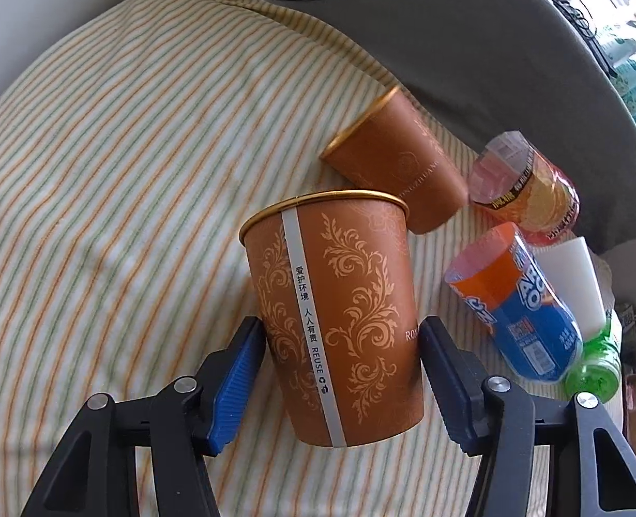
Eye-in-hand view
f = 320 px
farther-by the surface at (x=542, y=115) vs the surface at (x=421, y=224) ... 97mm
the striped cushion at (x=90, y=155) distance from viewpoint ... 140mm
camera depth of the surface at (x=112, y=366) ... 115mm
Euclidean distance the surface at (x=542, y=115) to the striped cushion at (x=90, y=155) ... 450mm
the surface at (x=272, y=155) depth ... 196mm
